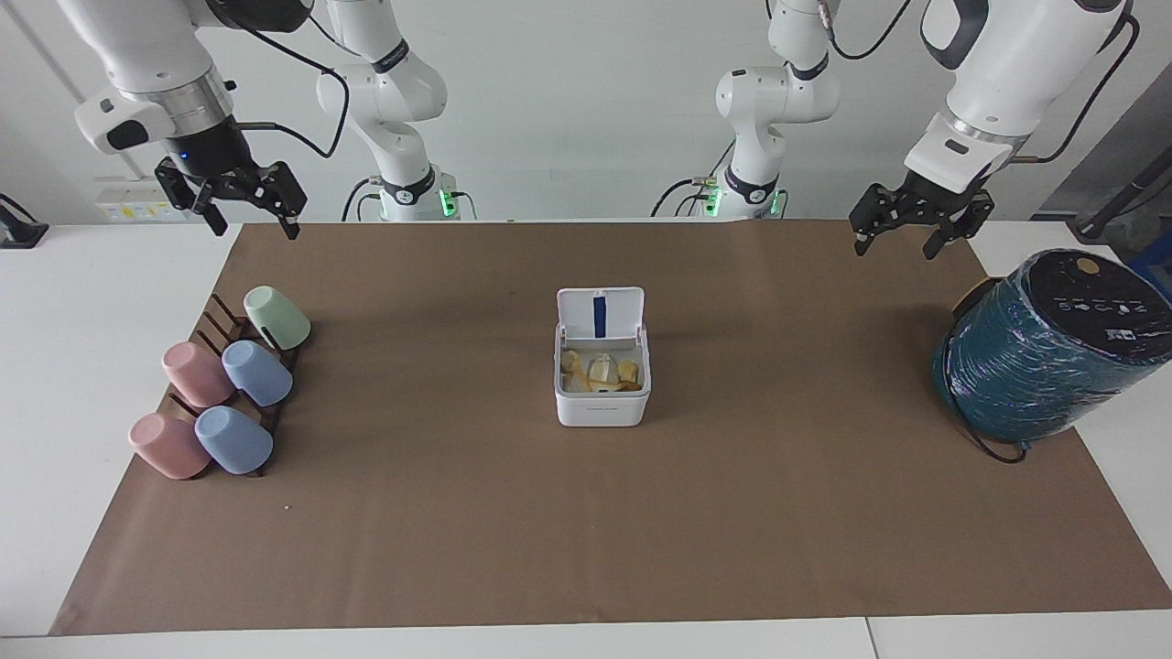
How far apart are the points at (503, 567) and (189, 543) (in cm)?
46.7
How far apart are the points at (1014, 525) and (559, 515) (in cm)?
70.8
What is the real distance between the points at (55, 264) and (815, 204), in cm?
218.0
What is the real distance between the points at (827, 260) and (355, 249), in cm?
99.3
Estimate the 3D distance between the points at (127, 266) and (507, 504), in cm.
94.0
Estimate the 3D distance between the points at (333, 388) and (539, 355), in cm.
36.6
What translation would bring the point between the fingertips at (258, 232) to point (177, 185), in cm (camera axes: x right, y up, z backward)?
-5.4, 4.3, 6.6
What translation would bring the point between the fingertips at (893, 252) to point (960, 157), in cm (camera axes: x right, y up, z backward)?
-4.1, 6.5, 19.6
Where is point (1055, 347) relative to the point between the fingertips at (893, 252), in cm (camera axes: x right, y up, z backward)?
25.1, -12.8, -4.2
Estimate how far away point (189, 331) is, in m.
1.06
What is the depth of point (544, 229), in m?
1.23
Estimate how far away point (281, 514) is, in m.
0.86
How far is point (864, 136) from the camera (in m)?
1.85
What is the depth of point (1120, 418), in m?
0.99
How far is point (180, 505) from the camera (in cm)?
86.3
